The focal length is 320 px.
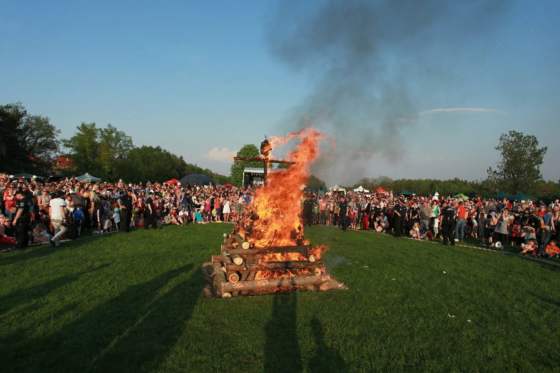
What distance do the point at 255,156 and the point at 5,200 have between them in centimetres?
1098

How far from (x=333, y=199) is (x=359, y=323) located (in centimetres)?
1638

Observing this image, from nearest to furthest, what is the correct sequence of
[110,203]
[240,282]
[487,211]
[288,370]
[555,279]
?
[288,370] → [240,282] → [555,279] → [110,203] → [487,211]

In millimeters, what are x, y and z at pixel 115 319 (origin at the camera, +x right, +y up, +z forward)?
(-2752, -2233, 5340)

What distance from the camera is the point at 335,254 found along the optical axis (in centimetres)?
1088

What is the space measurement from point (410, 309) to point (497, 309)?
1726 mm

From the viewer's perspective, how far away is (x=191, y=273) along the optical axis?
802cm

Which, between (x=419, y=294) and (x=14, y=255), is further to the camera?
(x=14, y=255)

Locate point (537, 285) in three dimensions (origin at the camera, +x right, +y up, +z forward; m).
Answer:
(6.46, -2.48, 7.99)

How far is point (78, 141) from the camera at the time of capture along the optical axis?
2544 inches

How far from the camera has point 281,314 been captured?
5.74 meters

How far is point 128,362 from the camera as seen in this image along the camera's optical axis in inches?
163

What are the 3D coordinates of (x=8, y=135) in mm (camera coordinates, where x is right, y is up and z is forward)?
(-35032, 6629, 41156)

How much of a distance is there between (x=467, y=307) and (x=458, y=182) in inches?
3183

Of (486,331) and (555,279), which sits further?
(555,279)

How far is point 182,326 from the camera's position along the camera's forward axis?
5160mm

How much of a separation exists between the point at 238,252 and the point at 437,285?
4.82 meters

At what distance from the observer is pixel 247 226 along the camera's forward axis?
8148 mm

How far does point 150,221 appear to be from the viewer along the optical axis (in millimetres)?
15758

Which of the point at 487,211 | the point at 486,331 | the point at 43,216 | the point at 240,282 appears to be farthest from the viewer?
the point at 487,211

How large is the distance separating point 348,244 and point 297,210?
17.2 feet

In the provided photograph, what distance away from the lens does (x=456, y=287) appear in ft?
24.8
